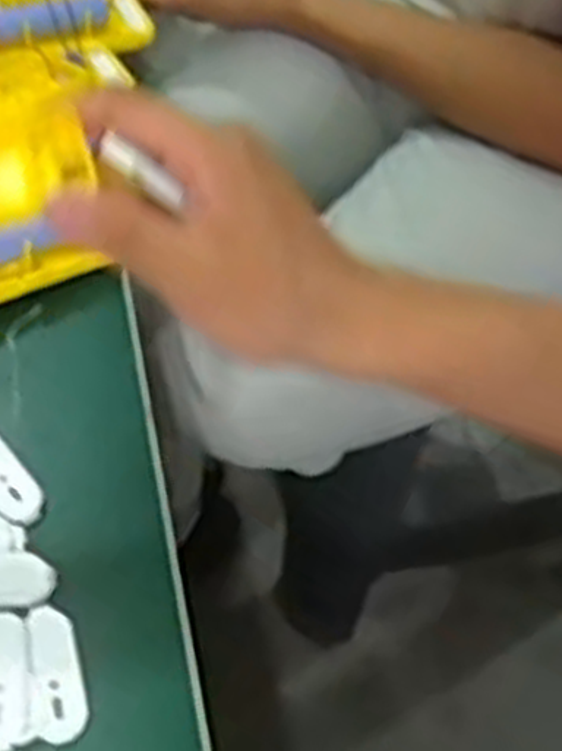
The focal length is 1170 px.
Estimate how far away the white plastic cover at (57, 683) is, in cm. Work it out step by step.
Edge pixels: (51, 606), (59, 746)
Real span ≈ 5.1 cm
Apparent span = √((59 − 51)² + (746 − 606)²) = 140 px
Distance = focal length × real span ÷ apparent span = 1170 × 5.1 ÷ 140 = 42.6 cm
